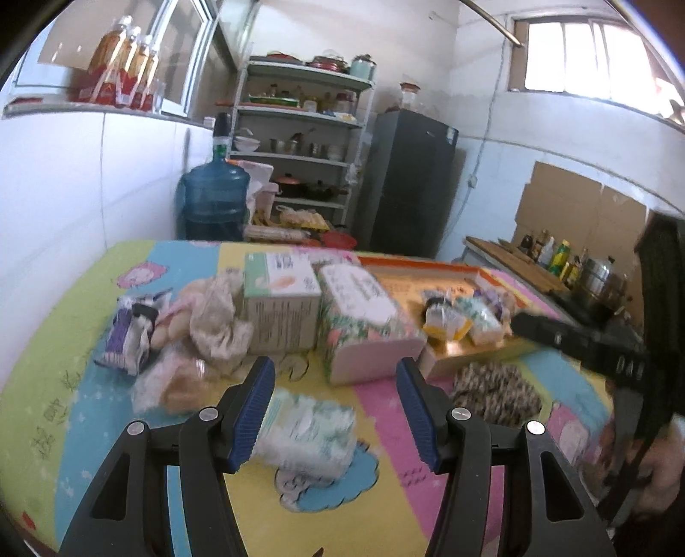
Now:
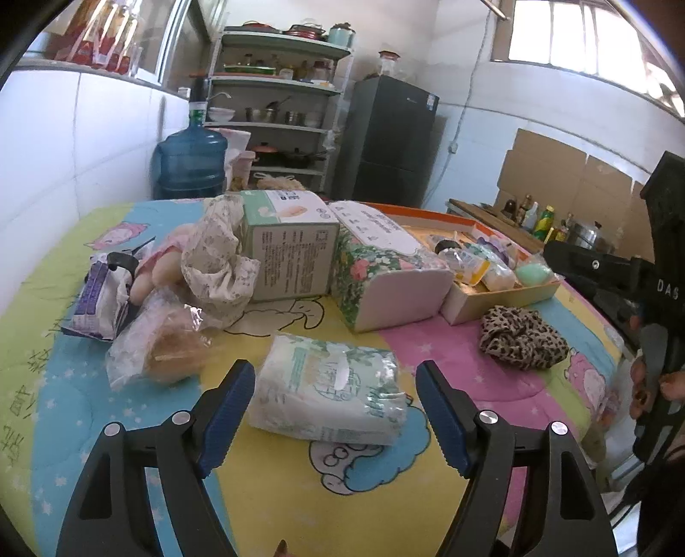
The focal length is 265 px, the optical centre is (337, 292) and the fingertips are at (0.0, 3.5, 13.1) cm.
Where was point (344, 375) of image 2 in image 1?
[306, 423]
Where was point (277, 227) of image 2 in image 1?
[267, 298]
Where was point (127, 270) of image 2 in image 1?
[148, 319]
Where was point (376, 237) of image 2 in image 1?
[355, 306]
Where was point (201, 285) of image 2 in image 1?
[204, 345]
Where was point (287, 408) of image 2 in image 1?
[260, 443]
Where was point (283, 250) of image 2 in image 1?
[273, 315]
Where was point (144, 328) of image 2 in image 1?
[160, 374]
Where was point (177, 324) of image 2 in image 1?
[185, 374]
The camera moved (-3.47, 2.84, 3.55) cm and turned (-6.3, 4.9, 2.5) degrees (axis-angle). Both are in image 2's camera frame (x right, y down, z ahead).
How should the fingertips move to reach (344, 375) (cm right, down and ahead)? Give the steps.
Same point in image 1: (306, 423)
Lens distortion: small
Corrected for the turn = (306, 423) rotated by (6.3, -4.9, -2.5) degrees = (290, 391)
Disparity in x = 290 − 344 = -54 px
Pixels from centre = 290 − 337 = -47 px
Depth = (focal length × move right − pixels from centre × move ahead) ÷ disparity = (265 × (-3.47) − (-47) × 3.55) ÷ (-54) = (-919.55 − (-166.85)) ÷ (-54) = -752.7 ÷ (-54) = 13.9 cm
Right of the camera ≈ 0.4 cm
Down from the camera ≈ 4.5 cm
Offset = (right, down, depth) − fingertips = (0.4, 4.5, 13.9) − (0.0, 3.5, 13.1) = (0.4, 1.0, 0.8) cm
Between the fingers? maybe
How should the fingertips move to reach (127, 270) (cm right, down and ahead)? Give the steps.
Same point in image 1: (148, 319)
Lens distortion: too large to triangulate
Depth by eye ≈ 14.8 cm
Right of the camera ≈ -15.4 cm
Down from the camera ≈ -1.6 cm
Offset = (right, down, depth) − fingertips = (-15.4, -1.6, 14.8) − (0.0, 3.5, 13.1) = (-15.4, -5.1, 1.7) cm
Between the fingers? no
